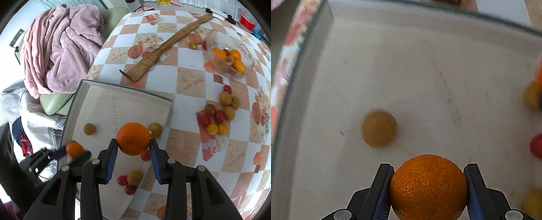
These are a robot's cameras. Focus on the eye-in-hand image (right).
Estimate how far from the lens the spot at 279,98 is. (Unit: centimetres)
about 18.7 cm
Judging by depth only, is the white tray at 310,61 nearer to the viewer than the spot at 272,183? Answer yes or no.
no
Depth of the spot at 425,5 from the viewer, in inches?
about 7.1 in
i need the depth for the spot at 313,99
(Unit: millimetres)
about 181 mm
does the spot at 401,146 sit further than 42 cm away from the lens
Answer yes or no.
no
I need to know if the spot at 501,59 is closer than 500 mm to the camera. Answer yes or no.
yes
